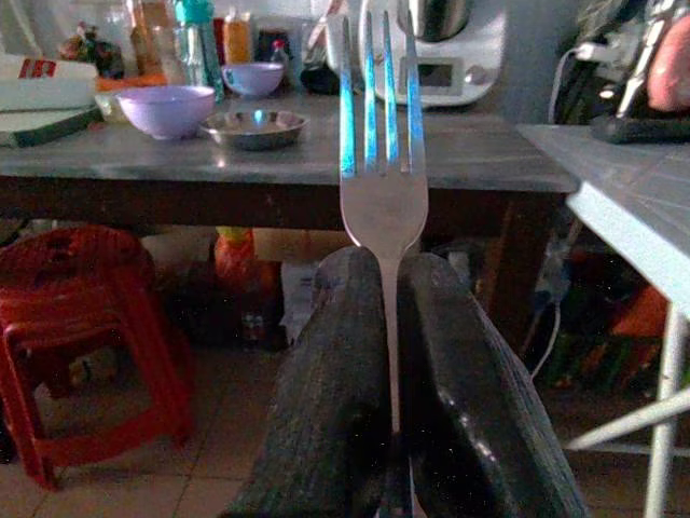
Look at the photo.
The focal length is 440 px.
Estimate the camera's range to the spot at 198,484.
around 922 millimetres

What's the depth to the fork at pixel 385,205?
around 112 millimetres

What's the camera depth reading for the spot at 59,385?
around 1086 millimetres

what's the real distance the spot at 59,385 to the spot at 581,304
around 1261 millimetres

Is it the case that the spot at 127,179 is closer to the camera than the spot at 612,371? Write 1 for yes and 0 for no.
1

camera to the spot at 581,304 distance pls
around 958 millimetres

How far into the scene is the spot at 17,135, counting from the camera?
around 607 millimetres

